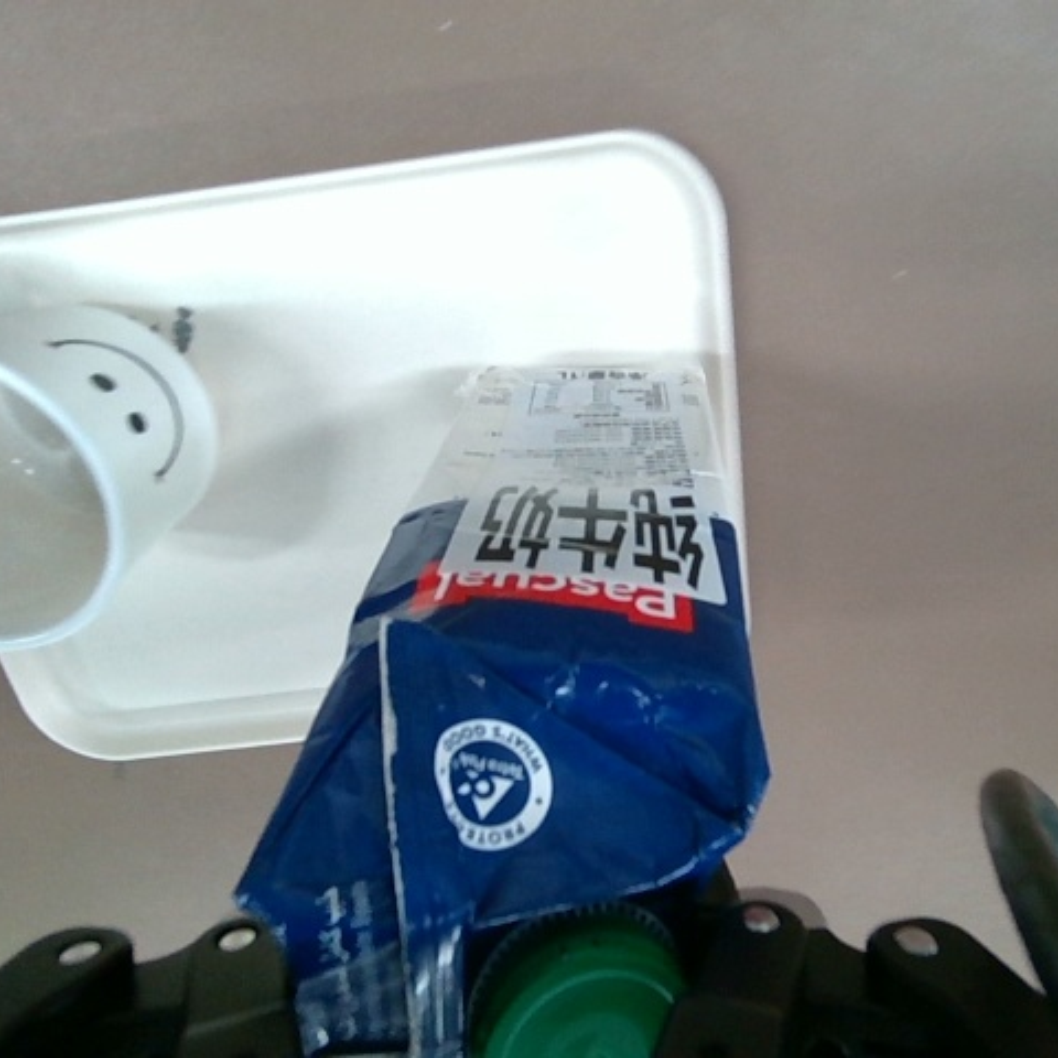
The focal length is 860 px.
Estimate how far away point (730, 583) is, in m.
0.155
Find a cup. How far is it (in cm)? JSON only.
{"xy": [3, 474], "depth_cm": 30.5}
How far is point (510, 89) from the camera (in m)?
0.279
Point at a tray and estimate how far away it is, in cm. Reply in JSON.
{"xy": [336, 303], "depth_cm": 30.3}
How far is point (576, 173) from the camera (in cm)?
28.6
